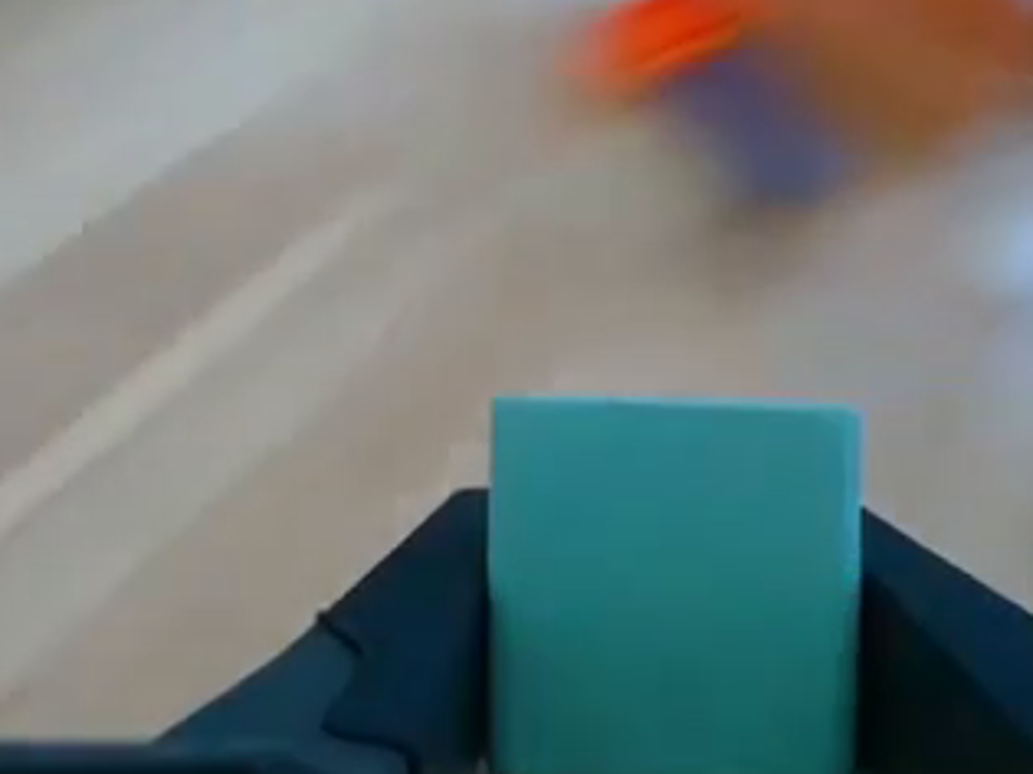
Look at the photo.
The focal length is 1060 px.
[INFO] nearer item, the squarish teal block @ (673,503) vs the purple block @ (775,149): the squarish teal block
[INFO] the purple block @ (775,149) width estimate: 76 mm
